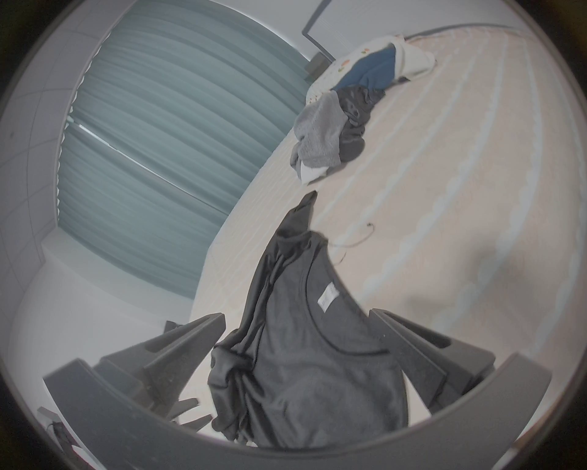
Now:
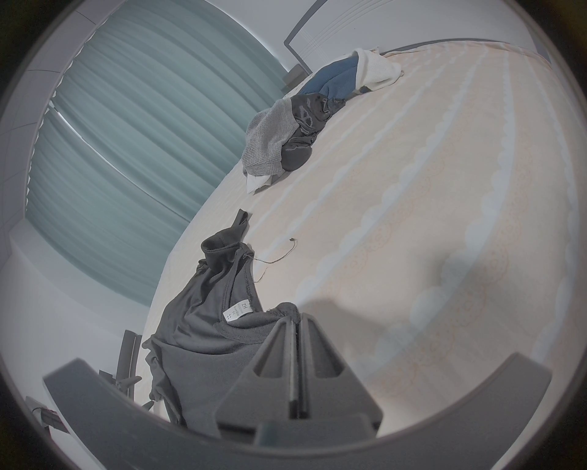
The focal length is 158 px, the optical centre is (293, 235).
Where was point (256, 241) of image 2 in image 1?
[327, 228]
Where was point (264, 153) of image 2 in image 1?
[323, 146]
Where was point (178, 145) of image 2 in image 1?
[210, 143]
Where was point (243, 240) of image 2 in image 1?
[311, 228]
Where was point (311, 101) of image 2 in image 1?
[355, 93]
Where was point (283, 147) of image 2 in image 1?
[340, 139]
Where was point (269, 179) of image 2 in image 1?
[326, 170]
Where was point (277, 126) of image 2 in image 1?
[329, 119]
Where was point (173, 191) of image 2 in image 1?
[208, 188]
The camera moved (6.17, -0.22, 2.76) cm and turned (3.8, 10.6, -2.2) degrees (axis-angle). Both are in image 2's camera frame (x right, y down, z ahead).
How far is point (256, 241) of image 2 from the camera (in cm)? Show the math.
Match in image 1: (327, 228)
Lens distortion: small
Corrected for the turn = (327, 228) rotated by (-3.8, -10.6, 2.2) degrees = (297, 239)
Disparity in x = 297 - 256 = 41 px
Pixels from centre = 297 - 293 = 4 px
Depth = (focal length * move right - pixels from centre * move ahead) / disparity = (158 * 6.17 - 4 * 2.76) / 41 = (974.86 - 11.04) / 41 = 963.82 / 41 = 23.5 cm
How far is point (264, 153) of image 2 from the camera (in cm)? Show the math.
Match in image 1: (323, 146)
Lens distortion: too large to triangulate
Depth ≈ 25.6 cm
